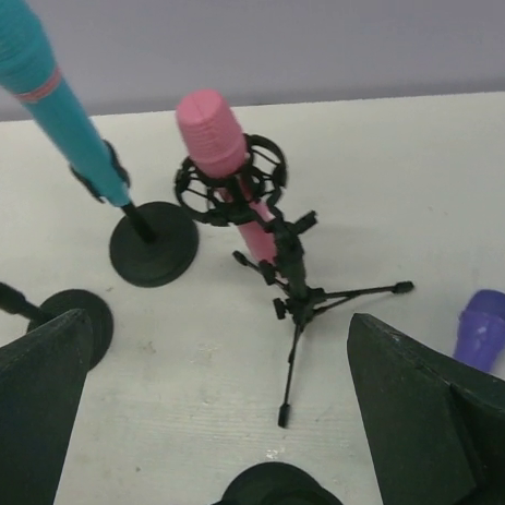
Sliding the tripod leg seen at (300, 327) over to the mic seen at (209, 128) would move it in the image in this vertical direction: up.
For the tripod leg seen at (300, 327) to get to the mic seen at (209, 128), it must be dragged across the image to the left.
